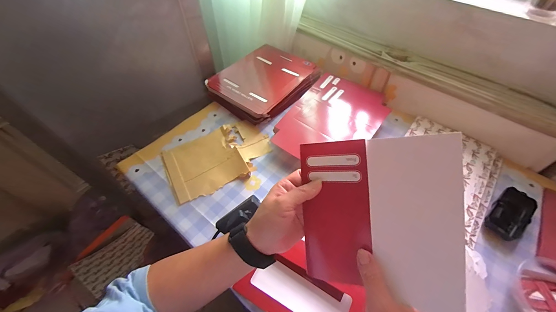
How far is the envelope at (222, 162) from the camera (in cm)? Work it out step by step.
Edges: (168, 181), (268, 137)
Actual span ≈ 24.1 cm
Apparent span = √((268 − 168)² + (181 − 137)²) = 109 px
Focal length ≈ 230 px
Distance from the camera = focal length × actual span ÷ apparent span = 230 × 24.1 ÷ 109 = 50.9 cm
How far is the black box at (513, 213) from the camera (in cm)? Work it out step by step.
Edges: (525, 192), (497, 235)
Actual span ≈ 9.3 cm
Apparent span = √((525 − 497)² + (235 − 192)²) = 51 px
Distance from the camera = focal length × actual span ÷ apparent span = 230 × 9.3 ÷ 51 = 41.9 cm
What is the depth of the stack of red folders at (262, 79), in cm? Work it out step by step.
Edges: (224, 108), (304, 59)
Actual span ≈ 26.0 cm
Apparent span = √((304 − 224)² + (108 − 59)²) = 94 px
Distance from the camera = focal length × actual span ÷ apparent span = 230 × 26.0 ÷ 94 = 63.6 cm
